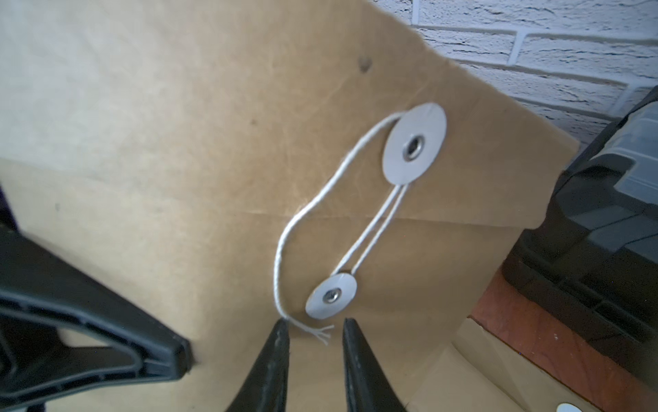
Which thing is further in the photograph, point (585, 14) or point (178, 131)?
point (585, 14)

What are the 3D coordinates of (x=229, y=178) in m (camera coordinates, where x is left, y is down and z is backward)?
(0.023, -0.006, -0.061)

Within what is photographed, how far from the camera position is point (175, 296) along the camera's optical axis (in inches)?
2.83

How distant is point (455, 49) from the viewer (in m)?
0.40

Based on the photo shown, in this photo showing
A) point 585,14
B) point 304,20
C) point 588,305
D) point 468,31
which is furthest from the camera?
point 468,31

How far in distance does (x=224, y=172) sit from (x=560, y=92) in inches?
19.20

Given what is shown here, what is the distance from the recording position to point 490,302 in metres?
0.30

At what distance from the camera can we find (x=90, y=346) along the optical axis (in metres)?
0.08

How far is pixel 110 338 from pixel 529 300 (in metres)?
0.41

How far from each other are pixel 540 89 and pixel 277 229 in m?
0.48

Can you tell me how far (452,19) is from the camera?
37.7 centimetres

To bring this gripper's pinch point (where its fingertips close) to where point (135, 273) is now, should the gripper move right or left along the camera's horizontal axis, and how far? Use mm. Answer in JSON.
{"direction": "left", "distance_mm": 54}

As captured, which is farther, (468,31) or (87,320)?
(468,31)

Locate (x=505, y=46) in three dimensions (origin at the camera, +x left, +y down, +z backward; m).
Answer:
(-0.285, -0.219, -0.347)

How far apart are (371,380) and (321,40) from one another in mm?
82

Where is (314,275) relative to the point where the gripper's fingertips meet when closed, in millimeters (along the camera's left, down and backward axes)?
(2, -24, 4)

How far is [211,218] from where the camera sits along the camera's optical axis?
0.205ft

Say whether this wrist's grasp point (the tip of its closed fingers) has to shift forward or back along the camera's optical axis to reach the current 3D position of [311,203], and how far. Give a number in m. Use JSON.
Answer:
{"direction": "back", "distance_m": 0.021}

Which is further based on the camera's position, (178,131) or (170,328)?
(170,328)

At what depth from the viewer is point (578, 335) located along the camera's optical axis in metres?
0.26

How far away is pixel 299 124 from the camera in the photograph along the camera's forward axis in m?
0.06

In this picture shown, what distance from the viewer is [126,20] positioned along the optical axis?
44mm

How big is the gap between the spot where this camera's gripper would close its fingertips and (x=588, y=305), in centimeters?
27.3

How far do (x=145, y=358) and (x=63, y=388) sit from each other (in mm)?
38

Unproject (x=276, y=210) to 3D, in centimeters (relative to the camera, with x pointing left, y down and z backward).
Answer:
(1.3, 0.2, -7.0)

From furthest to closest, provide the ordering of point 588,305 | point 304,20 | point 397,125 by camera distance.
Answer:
point 588,305, point 397,125, point 304,20

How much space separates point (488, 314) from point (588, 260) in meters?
0.15
